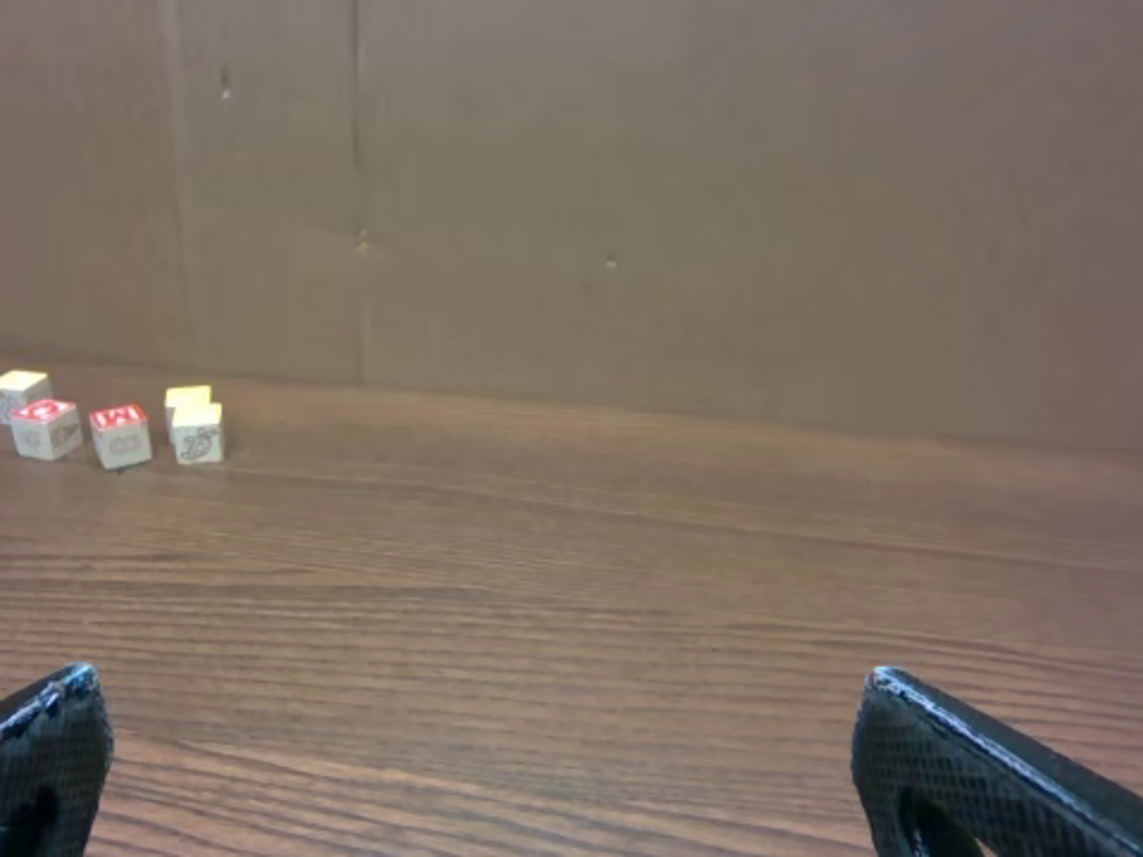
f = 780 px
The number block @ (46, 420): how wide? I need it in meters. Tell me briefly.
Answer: Width-wise, the number block @ (46, 420) comes in at 0.045 m.
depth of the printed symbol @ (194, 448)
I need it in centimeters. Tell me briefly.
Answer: The estimated depth of the printed symbol @ (194, 448) from the camera is 51.2 cm.
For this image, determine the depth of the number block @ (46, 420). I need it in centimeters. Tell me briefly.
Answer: The estimated depth of the number block @ (46, 420) from the camera is 50.2 cm.
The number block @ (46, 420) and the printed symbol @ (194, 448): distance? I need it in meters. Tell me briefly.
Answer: Between the number block @ (46, 420) and the printed symbol @ (194, 448), the distance is 0.096 m.
